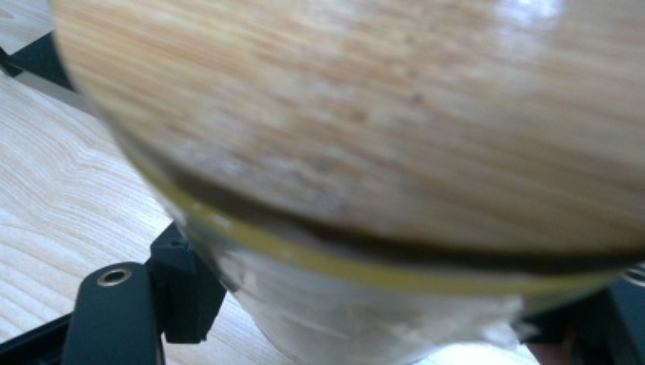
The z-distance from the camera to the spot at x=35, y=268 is 19cm.
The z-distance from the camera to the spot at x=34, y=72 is 26cm.
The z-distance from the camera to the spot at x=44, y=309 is 18cm.
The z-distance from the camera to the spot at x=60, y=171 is 23cm.
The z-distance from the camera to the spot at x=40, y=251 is 19cm.
